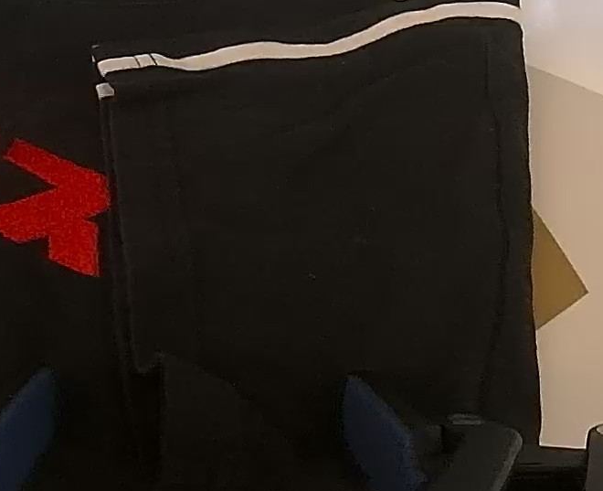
**Question:** Looking at this photo, what's the depth of point (156, 234), in inches?
**Answer:** roughly 7.0 in

**Question:** Looking at this photo, what's the depth of point (206, 37), in inches?
**Answer:** roughly 8.5 in

**Question:** Looking at this photo, what's the depth of point (25, 246), in inches?
**Answer:** roughly 6.6 in

**Question:** Looking at this photo, what's the depth of point (220, 332), in inches?
**Answer:** roughly 6.5 in

**Question:** Looking at this photo, what's the depth of point (241, 157), in inches?
**Answer:** roughly 7.6 in

**Question:** Looking at this photo, what's the depth of point (567, 172), in inches?
**Answer:** roughly 8.8 in

**Question:** Compute the depth of point (171, 318) in camera coordinates. Use inches.
**Answer:** roughly 6.5 in

